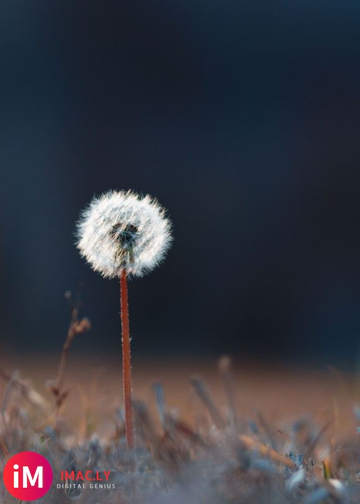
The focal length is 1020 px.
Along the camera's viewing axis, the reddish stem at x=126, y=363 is 42.2 centimetres out.
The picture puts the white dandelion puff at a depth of 47.6 centimetres.
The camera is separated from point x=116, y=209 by 48.7 centimetres.
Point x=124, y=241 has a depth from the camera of 47.3 centimetres.
